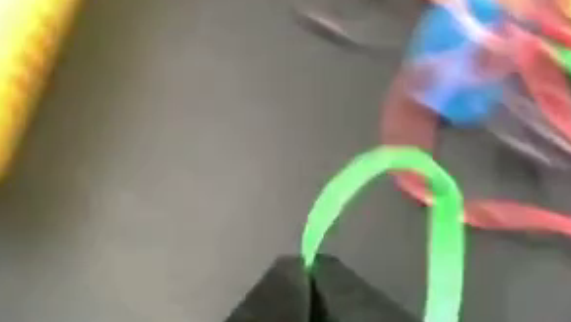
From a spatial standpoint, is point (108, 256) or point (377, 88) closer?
point (108, 256)

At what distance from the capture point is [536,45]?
19.1 cm

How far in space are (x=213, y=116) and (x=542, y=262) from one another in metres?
0.10

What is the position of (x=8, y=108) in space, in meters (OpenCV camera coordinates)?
(-0.082, -0.016, 0.182)

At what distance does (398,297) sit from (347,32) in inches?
3.28

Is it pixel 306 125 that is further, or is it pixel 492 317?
pixel 306 125

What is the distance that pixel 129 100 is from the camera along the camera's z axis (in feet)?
0.63

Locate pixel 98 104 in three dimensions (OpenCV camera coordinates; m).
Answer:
(-0.057, -0.017, 0.191)

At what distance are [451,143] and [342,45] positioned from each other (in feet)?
0.15

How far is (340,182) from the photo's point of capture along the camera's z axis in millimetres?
181

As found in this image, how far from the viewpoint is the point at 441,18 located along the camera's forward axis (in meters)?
0.20

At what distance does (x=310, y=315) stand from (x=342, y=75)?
0.12 meters

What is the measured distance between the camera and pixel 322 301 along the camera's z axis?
0.09 meters

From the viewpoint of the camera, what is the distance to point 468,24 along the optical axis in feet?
0.64

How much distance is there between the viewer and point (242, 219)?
177 millimetres

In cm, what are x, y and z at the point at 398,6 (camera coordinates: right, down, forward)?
(3.6, -4.9, 20.4)

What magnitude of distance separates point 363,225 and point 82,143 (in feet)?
0.28

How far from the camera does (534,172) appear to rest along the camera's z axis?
0.18 meters

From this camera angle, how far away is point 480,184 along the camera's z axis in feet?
0.59

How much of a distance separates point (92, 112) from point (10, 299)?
0.06m

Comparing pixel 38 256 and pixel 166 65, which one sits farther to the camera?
pixel 166 65
